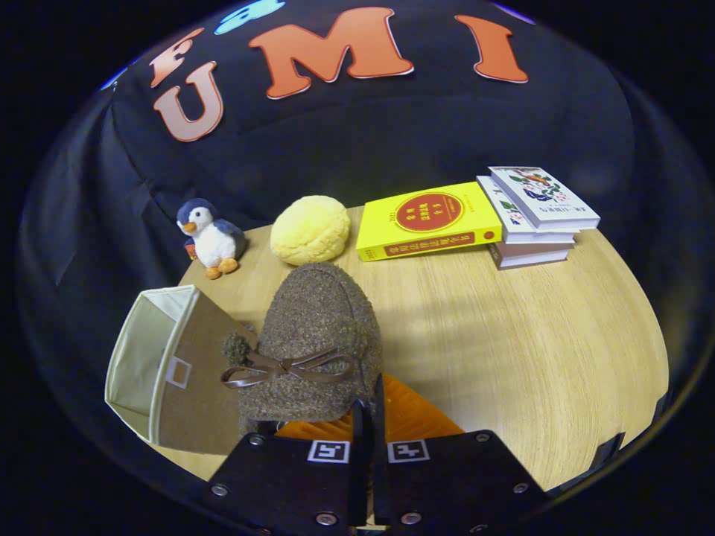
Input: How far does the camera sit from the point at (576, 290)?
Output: about 11.6 inches
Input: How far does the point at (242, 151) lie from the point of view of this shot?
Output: about 24.0 inches
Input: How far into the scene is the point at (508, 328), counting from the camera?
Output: about 11.8 inches
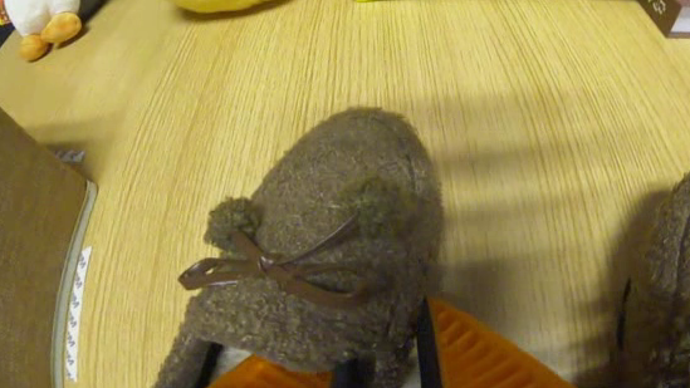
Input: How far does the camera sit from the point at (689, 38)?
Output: about 8.5 inches
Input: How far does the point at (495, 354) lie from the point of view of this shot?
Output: about 4.1 inches
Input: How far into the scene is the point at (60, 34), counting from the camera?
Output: about 14.1 inches
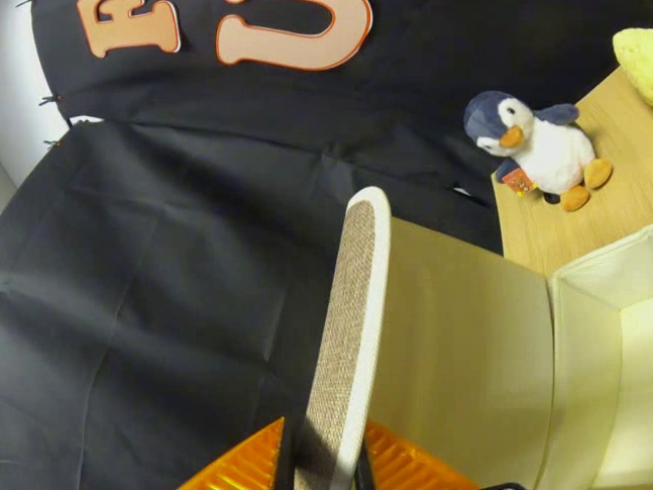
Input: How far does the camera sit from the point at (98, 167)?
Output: about 35.1 inches
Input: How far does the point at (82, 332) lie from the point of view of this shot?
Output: about 26.3 inches
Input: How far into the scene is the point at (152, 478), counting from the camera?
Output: about 20.8 inches
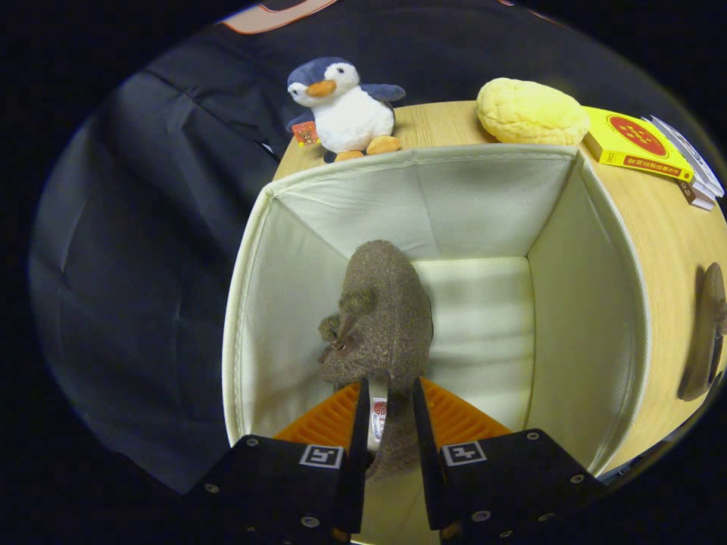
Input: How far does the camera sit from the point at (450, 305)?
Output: about 9.2 inches
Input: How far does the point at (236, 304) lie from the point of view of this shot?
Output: about 5.2 inches
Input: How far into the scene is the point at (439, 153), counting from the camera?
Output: about 4.3 inches
